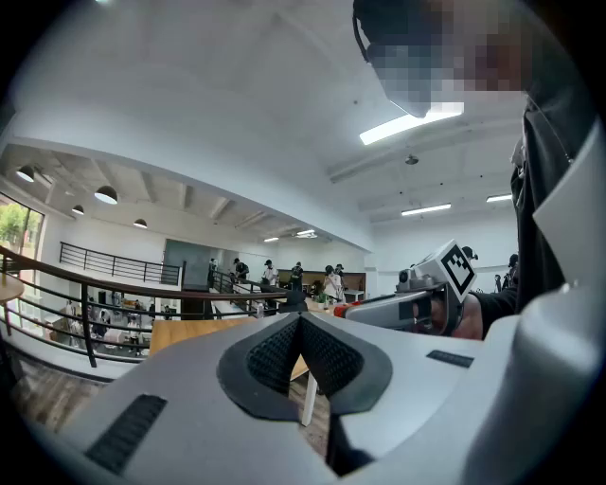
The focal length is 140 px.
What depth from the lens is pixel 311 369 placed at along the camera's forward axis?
0.291ft

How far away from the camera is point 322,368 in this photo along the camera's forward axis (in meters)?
0.08

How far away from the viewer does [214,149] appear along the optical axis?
969 millimetres

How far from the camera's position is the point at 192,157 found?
2.793 feet

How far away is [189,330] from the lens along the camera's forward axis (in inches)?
28.59

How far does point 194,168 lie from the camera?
34.02 inches

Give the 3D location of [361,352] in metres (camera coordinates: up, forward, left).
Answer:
(-0.053, 0.060, -0.030)

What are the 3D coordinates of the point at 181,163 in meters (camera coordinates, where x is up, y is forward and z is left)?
(0.621, 0.794, 0.884)

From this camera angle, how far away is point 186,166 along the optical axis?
820 mm

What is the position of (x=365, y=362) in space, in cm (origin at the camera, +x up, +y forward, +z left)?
(-5.5, 5.4, -3.0)

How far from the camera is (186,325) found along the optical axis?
0.77 m

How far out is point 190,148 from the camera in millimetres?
836
